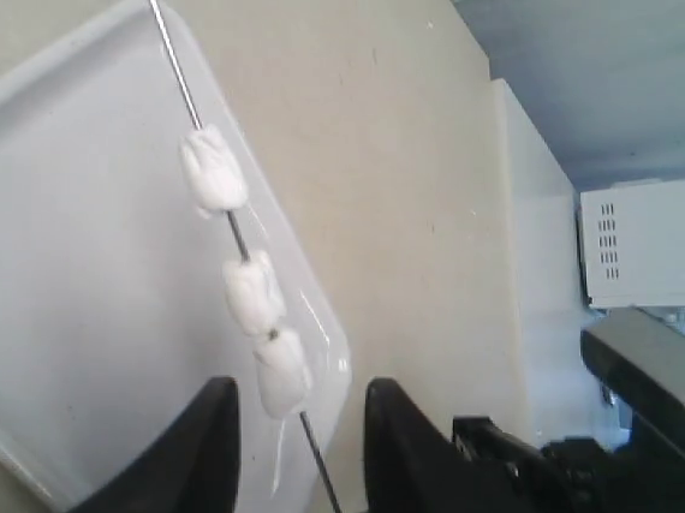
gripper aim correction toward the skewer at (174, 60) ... 0.06 metres to the left, 0.06 metres up
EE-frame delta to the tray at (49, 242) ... 0.09 metres to the left, 0.00 metres up, 0.11 metres forward
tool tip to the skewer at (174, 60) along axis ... 0.20 metres
